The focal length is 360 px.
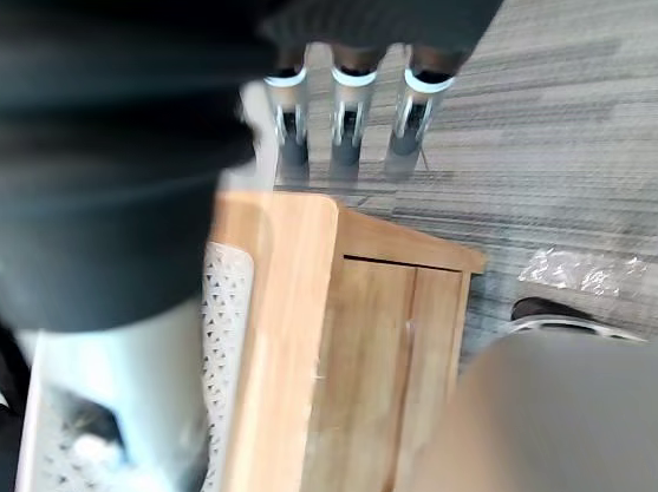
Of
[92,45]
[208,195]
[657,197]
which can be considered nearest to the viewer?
[92,45]

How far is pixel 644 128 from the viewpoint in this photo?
551 mm

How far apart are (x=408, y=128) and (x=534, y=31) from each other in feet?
2.27

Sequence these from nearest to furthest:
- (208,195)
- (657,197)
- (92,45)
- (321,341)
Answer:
(92,45) < (208,195) < (321,341) < (657,197)

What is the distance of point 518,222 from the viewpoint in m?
0.62

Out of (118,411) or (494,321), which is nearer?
(118,411)

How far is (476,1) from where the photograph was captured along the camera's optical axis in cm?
6.4

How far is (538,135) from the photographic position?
624 mm

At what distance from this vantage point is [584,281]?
563 millimetres

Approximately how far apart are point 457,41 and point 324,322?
9.39 inches

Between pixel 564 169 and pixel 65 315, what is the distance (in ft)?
2.31

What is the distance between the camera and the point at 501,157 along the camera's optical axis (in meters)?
0.65

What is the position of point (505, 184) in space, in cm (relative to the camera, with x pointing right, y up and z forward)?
(31.5, 11.0, 63.9)

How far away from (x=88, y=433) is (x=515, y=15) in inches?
33.70

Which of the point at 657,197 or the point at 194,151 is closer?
the point at 194,151

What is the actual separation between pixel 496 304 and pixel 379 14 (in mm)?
635

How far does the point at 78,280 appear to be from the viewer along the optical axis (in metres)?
0.06

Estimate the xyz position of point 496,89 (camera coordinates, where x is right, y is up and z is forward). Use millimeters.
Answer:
(314, 295, 669)

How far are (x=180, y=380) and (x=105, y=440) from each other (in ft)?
0.13

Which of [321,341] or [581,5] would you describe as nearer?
[321,341]

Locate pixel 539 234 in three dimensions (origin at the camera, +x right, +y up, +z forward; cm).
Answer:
(35.5, 2.0, 60.2)

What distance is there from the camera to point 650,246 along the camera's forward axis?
53.1 centimetres

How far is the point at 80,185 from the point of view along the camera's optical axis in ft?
0.17
